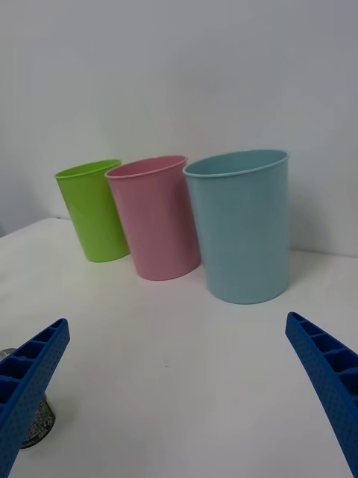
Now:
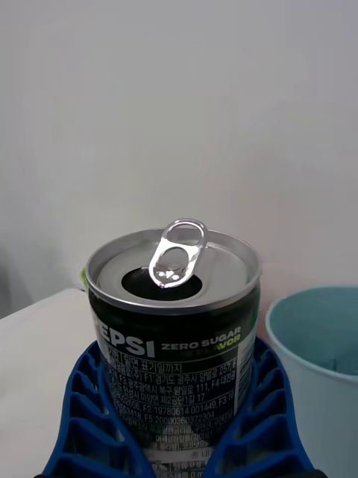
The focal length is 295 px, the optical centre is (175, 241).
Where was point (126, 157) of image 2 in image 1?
[82, 81]
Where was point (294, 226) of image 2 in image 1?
[213, 121]
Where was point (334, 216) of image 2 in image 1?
[237, 107]
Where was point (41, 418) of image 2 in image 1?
[32, 288]
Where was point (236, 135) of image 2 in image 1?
[166, 50]
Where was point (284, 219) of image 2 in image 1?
[205, 117]
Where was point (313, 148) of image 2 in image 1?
[220, 55]
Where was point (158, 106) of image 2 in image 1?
[104, 30]
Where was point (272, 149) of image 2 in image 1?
[192, 59]
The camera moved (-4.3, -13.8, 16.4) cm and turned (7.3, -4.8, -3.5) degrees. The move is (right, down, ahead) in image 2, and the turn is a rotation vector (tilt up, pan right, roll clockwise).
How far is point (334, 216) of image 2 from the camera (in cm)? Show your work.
Same point in image 1: (237, 107)
Lens distortion: small
With the camera's turn undone = (237, 107) rotated by (-7.3, 4.8, 3.5) degrees = (267, 152)
Parallax in x = 267 - 334 = -67 px
Pixels from centre = 267 - 175 = 92 px
Depth = (focal length * move right - pixels from centre * move ahead) / parallax = (295 * (-4.3) - 92 * 16.4) / (-67) = (-1268.5 - 1508.8) / (-67) = -2777.3 / (-67) = 41.5 cm
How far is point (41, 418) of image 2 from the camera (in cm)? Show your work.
Same point in image 1: (32, 288)
Lens distortion: too large to triangulate
Depth by eye ≈ 51.5 cm
